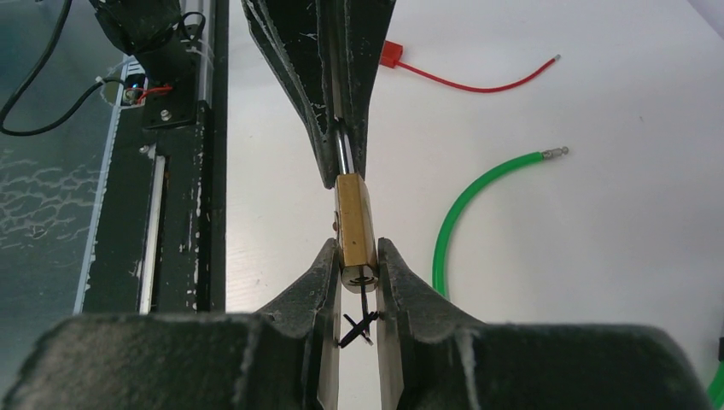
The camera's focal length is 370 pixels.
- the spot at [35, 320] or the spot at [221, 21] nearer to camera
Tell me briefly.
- Looks like the spot at [35, 320].
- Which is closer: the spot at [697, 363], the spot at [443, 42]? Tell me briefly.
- The spot at [697, 363] is nearer.
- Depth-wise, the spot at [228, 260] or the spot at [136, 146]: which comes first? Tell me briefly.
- the spot at [228, 260]
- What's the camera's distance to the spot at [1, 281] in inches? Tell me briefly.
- Close to 16 inches.
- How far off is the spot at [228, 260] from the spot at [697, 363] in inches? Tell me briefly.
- Somewhere around 18 inches.
